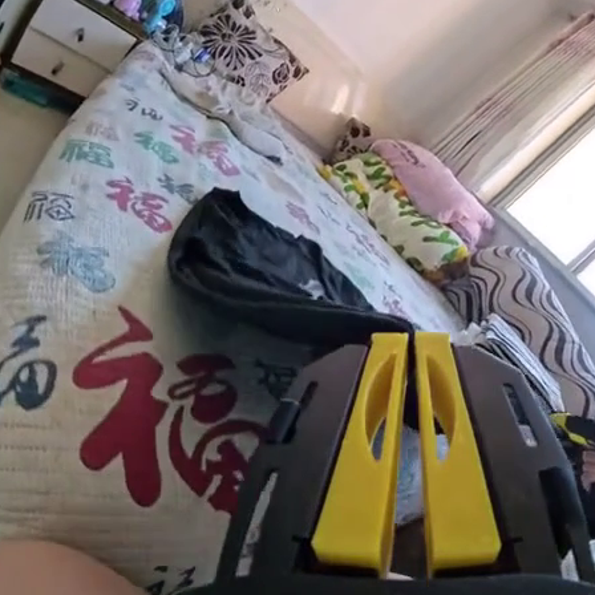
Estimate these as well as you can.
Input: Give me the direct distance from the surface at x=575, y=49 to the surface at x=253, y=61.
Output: approximately 87.3 in
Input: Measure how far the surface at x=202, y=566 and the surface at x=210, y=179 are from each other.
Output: approximately 28.4 in
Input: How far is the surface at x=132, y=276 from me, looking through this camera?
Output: approximately 16.0 in
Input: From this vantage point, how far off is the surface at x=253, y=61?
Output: approximately 69.7 in
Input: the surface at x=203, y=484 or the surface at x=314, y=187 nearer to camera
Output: the surface at x=203, y=484
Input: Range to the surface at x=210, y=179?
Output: approximately 31.5 in
